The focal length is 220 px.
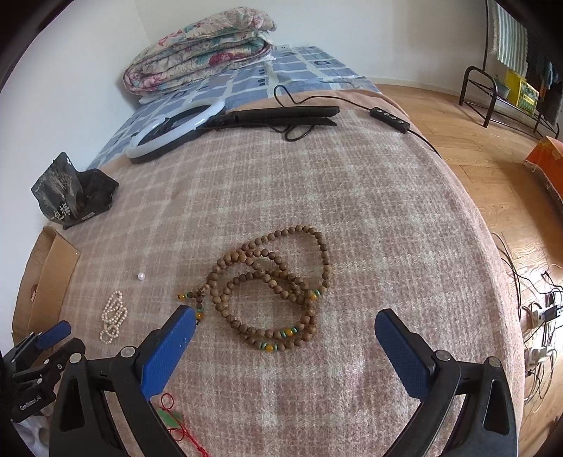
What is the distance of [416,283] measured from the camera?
154 mm

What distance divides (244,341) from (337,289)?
8.4 cm

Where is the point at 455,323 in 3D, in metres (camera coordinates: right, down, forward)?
(0.142, 0.066, 0.128)

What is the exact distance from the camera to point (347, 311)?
0.509 feet

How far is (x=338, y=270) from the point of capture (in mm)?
173

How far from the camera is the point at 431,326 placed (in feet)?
0.437

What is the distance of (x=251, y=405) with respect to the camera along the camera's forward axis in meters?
0.129

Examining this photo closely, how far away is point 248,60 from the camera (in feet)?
2.320

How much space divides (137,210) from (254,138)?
208 mm

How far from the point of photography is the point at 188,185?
26.9 centimetres

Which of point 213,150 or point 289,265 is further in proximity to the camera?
point 213,150

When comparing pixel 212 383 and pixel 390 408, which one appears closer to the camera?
pixel 390 408

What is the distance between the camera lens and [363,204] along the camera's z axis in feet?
0.661

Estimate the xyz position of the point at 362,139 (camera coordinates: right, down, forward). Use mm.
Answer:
(110, -144, 259)

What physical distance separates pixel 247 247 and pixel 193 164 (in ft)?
0.632

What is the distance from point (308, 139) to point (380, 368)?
0.284m

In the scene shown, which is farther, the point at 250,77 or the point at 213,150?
the point at 250,77
